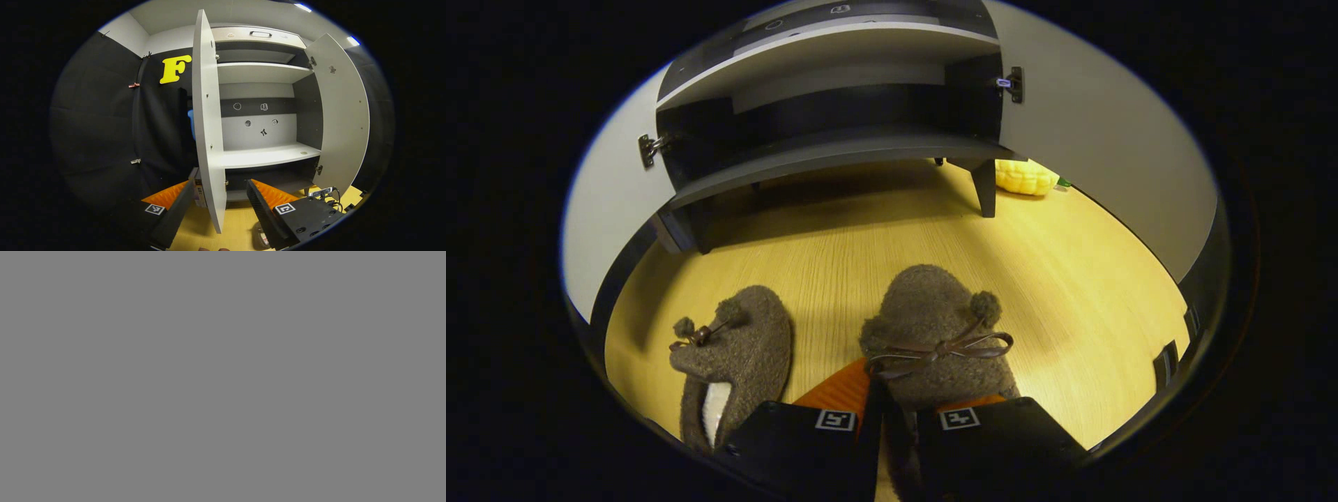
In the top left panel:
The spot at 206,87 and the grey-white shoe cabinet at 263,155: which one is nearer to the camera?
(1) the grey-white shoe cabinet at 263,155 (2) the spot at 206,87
2

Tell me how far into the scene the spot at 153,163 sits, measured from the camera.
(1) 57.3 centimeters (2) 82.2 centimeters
2

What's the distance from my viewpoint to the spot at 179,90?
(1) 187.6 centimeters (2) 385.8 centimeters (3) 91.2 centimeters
3

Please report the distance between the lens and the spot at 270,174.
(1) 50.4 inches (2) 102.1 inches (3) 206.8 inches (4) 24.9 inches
4

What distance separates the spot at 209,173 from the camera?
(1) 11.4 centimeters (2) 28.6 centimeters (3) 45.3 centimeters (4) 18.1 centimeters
4

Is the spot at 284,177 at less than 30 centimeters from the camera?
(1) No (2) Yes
1

